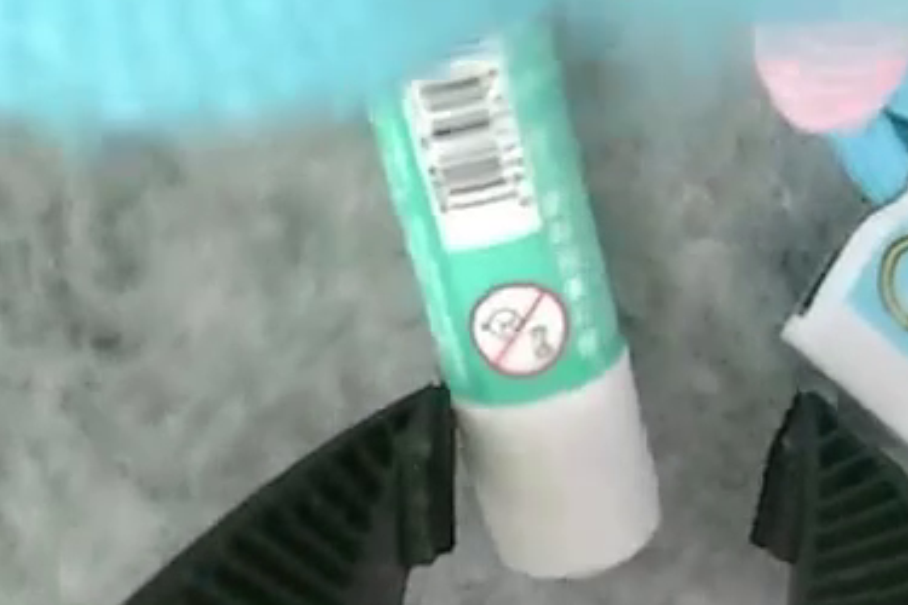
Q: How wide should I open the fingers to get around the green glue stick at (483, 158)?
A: 2.0 centimetres
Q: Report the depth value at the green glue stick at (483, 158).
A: 11.2 centimetres
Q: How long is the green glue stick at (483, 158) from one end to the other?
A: 6.0 centimetres
